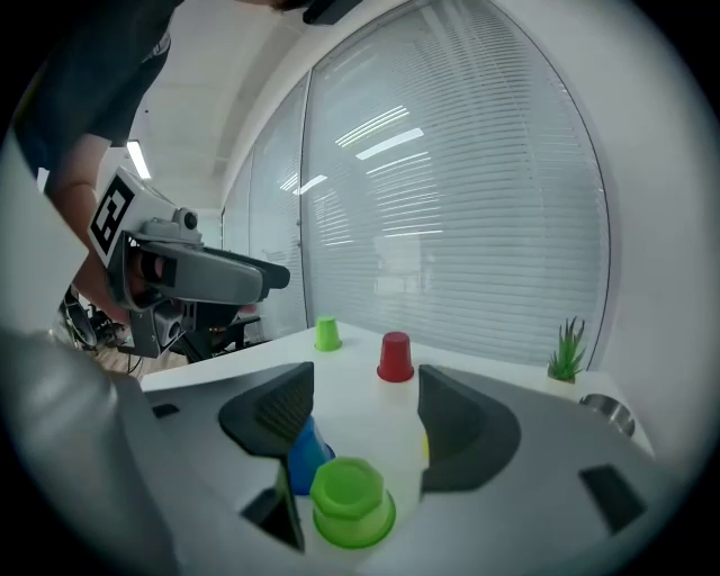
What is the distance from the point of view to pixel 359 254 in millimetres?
599

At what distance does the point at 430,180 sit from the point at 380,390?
51.9 cm

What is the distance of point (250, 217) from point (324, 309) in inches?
52.93

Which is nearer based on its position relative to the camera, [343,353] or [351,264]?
[343,353]

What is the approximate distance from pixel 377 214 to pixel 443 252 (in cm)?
24.4

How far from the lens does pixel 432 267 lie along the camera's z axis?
0.45 meters

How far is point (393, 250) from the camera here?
0.51m

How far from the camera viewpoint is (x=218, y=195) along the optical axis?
9.769ft

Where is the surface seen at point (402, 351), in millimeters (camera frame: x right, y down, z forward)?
(69, 123, 286)

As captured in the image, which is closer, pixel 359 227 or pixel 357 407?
pixel 357 407

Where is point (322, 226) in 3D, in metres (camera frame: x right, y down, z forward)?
(-0.177, -0.242, 0.707)

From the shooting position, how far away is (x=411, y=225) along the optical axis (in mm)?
469

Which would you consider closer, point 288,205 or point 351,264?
point 351,264

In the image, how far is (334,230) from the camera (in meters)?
0.66

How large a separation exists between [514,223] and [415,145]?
353 millimetres

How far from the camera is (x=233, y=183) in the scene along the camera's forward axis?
204.5 centimetres

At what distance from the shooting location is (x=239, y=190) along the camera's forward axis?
176.4 cm

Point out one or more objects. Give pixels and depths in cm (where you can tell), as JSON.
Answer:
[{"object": "small potted plant", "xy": [567, 351]}, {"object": "red cup", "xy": [394, 356], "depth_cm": 28.6}]
